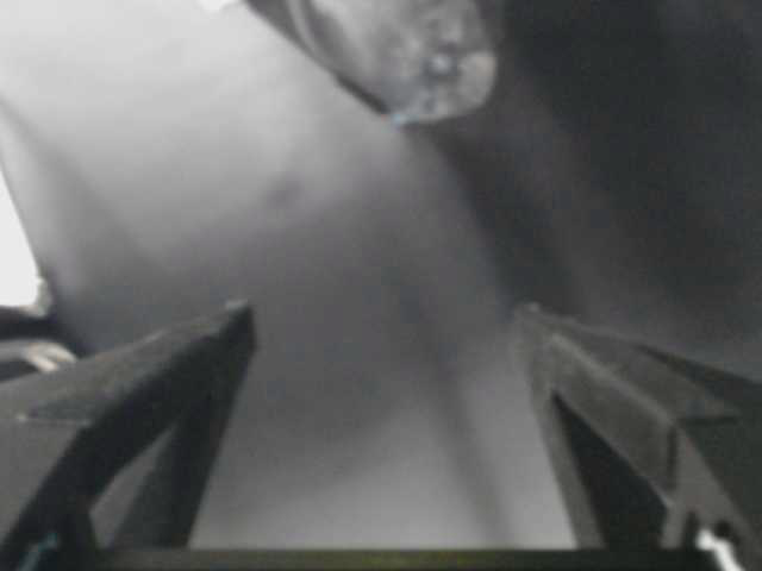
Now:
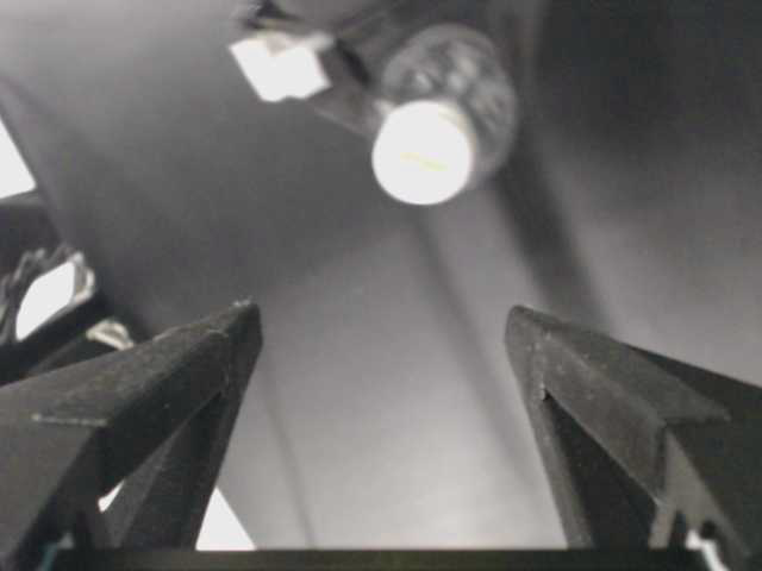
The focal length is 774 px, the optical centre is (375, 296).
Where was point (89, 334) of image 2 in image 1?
[29, 349]
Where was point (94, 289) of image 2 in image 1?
[50, 311]
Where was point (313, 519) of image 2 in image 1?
out of view
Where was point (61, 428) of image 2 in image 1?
on the gripper
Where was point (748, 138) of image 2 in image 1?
[749, 132]
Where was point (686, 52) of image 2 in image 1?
[672, 40]
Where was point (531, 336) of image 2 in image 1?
on the gripper
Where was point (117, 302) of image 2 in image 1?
[71, 328]
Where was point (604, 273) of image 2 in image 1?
[588, 294]
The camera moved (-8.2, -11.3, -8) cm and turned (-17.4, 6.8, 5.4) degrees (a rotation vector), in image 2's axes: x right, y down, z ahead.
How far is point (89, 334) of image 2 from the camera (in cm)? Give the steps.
Match in image 1: (29, 349)
Lens distortion: small
Corrected for the turn = (29, 349) rotated by (17.4, -6.8, -5.4) degrees = (-101, 147)
Parallax in x = -101 - 89 = -190 px
Pixels from centre = -101 - 375 = -476 px
Depth = (focal length * move right - pixels from centre * move ahead) / parallax = (774 * (-8.2) - (-476) * (-8)) / (-190) = (-6346.8 - 3808) / (-190) = -10154.8 / (-190) = 53.4 cm
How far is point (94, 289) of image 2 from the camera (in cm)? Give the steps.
Match in image 1: (50, 311)
Lens distortion: small
Corrected for the turn = (50, 311) rotated by (17.4, -6.8, -5.4) degrees = (-88, 102)
Parallax in y = 102 - 289 = -187 px
Pixels from centre = 102 - 296 = -194 px
Depth = (focal length * move down - pixels from centre * move ahead) / parallax = (774 * (-11.3) - (-194) * (-8)) / (-187) = (-8746.2 - 1552) / (-187) = -10298.2 / (-187) = 55.1 cm
